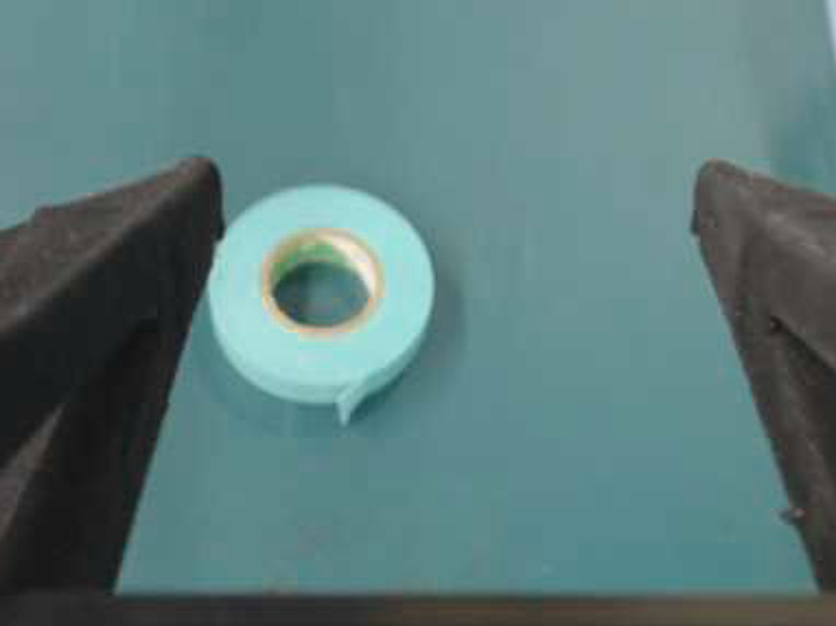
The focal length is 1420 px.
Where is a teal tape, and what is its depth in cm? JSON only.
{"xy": [342, 364], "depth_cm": 32.7}
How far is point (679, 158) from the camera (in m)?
0.382
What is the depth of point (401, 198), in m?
0.368
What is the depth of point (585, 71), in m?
0.397
